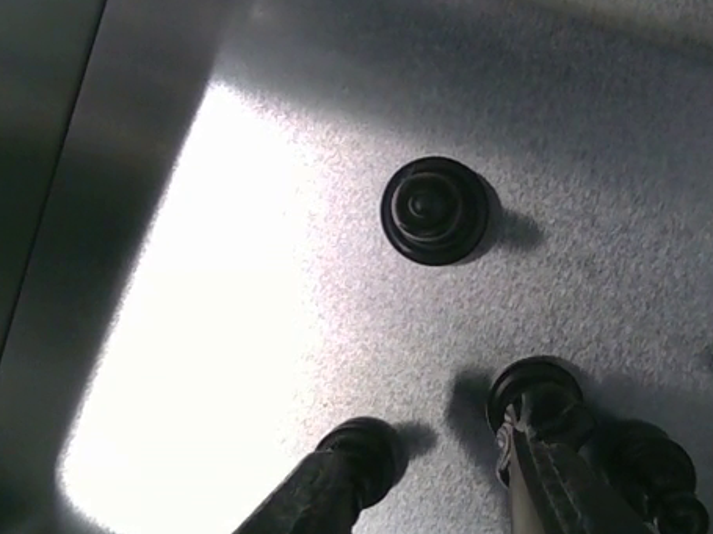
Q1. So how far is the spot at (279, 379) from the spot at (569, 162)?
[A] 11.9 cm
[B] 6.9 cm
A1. [B]

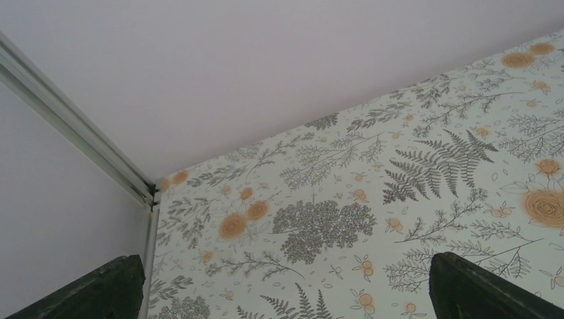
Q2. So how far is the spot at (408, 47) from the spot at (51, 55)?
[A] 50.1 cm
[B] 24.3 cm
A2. [A]

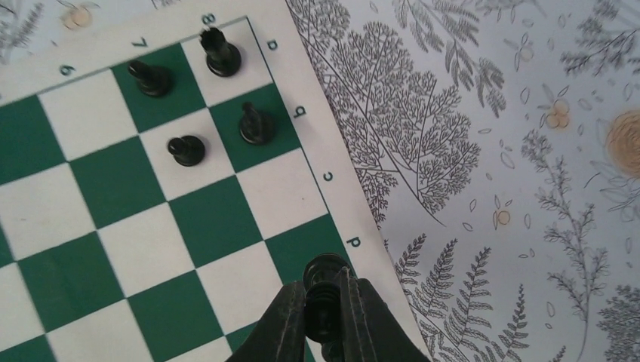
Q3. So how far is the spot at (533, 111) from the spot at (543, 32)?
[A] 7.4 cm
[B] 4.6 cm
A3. [B]

